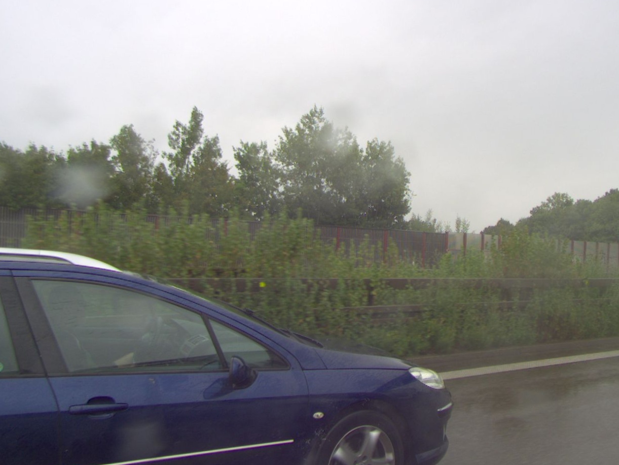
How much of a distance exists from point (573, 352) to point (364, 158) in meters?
30.0

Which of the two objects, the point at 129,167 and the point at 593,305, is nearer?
the point at 593,305

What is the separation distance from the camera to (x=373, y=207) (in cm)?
4087

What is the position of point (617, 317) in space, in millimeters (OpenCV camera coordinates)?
(6568, 1738, 10428)

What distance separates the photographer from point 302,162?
3304 cm

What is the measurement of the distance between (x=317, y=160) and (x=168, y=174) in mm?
11094

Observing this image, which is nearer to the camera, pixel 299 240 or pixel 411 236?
pixel 299 240

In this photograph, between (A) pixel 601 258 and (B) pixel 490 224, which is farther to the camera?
(A) pixel 601 258

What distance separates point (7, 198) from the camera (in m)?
24.3

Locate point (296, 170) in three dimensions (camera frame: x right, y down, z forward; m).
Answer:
(-0.89, -4.24, 36.20)

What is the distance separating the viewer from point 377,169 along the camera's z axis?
120 feet

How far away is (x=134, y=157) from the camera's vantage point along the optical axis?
28971mm

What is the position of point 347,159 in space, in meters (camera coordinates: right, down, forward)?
(2.52, -4.70, 33.68)

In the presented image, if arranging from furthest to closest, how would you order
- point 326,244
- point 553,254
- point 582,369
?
point 553,254 > point 582,369 > point 326,244

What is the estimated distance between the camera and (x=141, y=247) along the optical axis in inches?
252

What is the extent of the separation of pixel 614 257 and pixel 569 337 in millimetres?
4814

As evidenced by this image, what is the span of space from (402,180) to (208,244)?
108 feet

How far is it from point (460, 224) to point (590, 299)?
33666mm

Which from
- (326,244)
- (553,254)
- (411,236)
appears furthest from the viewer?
(411,236)

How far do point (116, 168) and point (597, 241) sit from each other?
2489cm

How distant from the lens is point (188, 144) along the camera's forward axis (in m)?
32.4

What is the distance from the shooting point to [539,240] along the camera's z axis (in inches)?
398

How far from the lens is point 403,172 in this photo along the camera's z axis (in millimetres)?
37828
